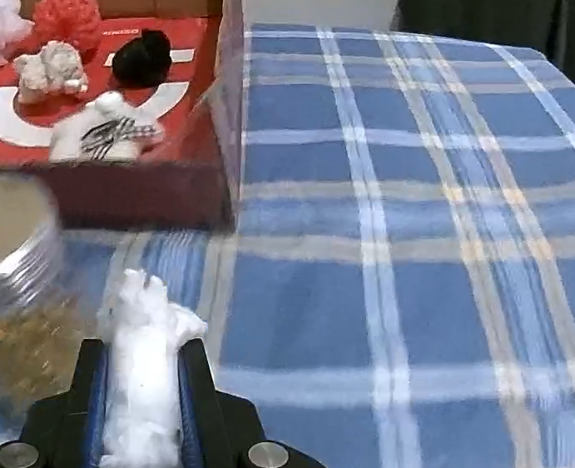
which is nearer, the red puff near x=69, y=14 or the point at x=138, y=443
the point at x=138, y=443

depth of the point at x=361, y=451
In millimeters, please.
~150 millimetres

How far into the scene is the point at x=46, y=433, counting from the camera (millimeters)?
~78 millimetres

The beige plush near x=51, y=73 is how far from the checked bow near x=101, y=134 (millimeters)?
~57 millimetres

